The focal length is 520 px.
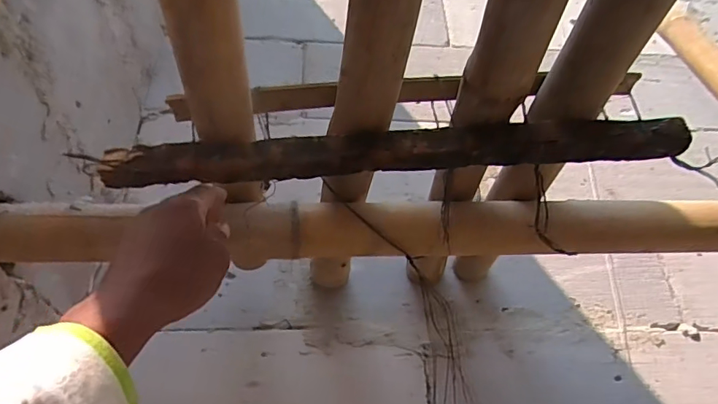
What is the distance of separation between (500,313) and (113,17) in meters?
0.756

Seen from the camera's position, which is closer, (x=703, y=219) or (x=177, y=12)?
(x=177, y=12)

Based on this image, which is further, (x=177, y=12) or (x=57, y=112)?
(x=57, y=112)

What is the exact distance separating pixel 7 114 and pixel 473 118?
1.529 feet

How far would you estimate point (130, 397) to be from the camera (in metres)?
0.266

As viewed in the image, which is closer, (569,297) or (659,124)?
(659,124)

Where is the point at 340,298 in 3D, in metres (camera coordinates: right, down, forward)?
(-0.029, 0.149, 0.794)

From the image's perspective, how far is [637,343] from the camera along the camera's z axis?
0.797 m

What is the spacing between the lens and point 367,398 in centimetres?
72.5

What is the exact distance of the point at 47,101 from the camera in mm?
601

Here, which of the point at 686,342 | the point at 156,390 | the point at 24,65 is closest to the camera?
the point at 24,65

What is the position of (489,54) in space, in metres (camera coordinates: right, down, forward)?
(0.104, -0.117, 0.409)

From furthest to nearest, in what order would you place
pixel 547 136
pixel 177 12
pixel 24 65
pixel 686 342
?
pixel 686 342
pixel 24 65
pixel 547 136
pixel 177 12

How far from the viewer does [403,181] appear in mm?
918

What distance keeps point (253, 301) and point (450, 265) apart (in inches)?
12.44

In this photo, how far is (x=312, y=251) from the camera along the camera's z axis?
0.547 m

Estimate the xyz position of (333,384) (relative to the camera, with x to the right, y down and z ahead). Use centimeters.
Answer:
(-3.6, 25.9, 73.1)

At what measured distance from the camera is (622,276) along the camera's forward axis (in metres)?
0.863

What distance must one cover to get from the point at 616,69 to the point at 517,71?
0.291 ft

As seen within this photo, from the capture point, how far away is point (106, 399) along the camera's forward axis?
254 mm

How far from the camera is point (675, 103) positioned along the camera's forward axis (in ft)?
3.689

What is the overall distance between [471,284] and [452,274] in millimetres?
33

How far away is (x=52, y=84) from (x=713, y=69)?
0.918 metres
